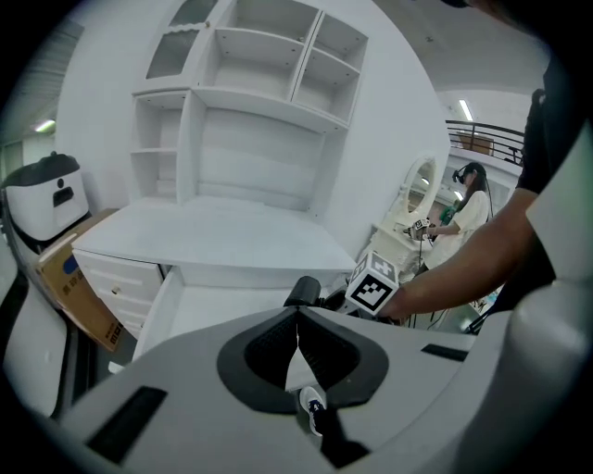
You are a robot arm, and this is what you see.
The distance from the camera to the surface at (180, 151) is 41.2 cm.
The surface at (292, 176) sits 80.7 cm from the camera.
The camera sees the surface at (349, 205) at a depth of 105.0 cm.
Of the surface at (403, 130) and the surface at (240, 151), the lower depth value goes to the surface at (240, 151).
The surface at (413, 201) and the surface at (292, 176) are 142.1 cm apart.
